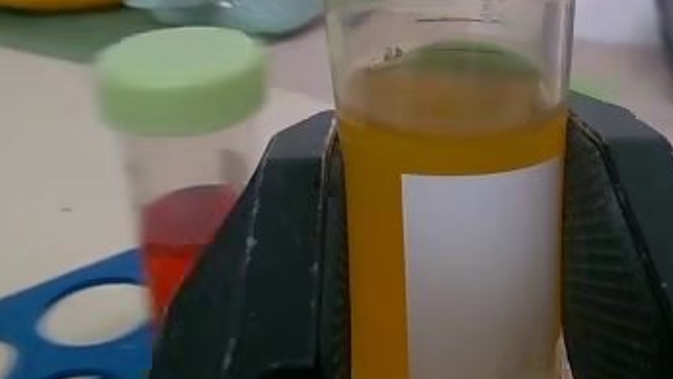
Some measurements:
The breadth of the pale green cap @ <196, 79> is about 3.3 centimeters.
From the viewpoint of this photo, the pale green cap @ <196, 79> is 14.5 centimeters away.
